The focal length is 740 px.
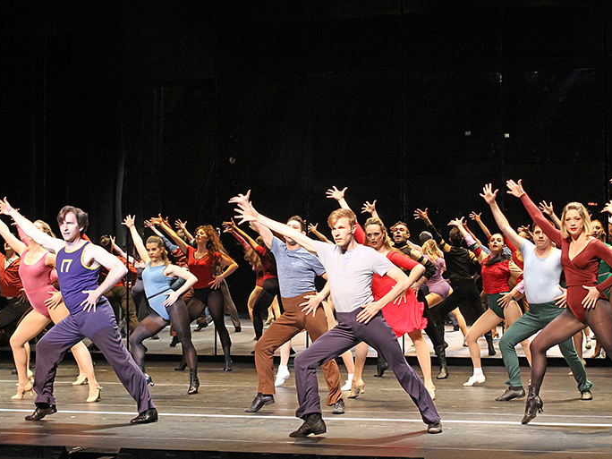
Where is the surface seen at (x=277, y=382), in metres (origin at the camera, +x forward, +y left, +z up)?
(7.82, 0.30, -1.61)

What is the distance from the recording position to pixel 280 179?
9853mm

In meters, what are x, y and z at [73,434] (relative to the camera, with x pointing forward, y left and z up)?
(5.48, 1.71, -1.51)

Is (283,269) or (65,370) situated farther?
(65,370)

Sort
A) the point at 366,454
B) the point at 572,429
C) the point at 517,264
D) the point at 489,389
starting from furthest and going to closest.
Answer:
1. the point at 517,264
2. the point at 489,389
3. the point at 572,429
4. the point at 366,454

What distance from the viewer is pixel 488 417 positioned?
20.1 ft

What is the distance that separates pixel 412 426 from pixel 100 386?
3471 mm

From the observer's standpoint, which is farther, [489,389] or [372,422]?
[489,389]

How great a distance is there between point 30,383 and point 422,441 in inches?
168

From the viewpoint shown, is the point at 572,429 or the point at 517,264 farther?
the point at 517,264

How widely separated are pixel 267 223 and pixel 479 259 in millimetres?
4426

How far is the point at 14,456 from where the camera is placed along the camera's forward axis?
4.94 m

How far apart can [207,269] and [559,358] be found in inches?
179

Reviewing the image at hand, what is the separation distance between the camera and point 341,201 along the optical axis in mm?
7221

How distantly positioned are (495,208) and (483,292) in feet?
11.5

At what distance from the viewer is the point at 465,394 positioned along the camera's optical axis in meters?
7.35

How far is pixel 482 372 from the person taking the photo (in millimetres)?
8350

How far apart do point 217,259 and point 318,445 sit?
457 cm

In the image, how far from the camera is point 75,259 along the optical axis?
575cm

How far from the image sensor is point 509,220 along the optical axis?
9.47 metres

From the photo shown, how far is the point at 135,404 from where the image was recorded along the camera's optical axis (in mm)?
6797

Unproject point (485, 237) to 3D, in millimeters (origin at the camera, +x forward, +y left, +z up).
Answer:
(9481, -2295, -103)

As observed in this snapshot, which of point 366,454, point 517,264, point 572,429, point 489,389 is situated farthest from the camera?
point 517,264
